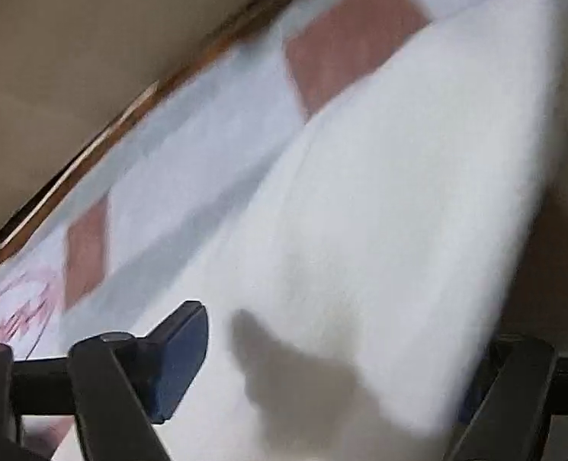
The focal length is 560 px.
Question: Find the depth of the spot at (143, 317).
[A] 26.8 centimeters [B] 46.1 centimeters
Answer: A

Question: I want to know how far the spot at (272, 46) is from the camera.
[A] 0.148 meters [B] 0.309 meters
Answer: B

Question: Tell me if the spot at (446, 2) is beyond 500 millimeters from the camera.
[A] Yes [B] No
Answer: B

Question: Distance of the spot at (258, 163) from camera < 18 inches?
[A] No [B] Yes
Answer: B

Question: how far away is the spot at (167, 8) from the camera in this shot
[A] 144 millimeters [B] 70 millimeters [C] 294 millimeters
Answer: C

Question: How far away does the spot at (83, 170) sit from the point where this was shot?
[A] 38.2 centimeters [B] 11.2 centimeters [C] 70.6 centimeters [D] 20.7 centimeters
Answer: A

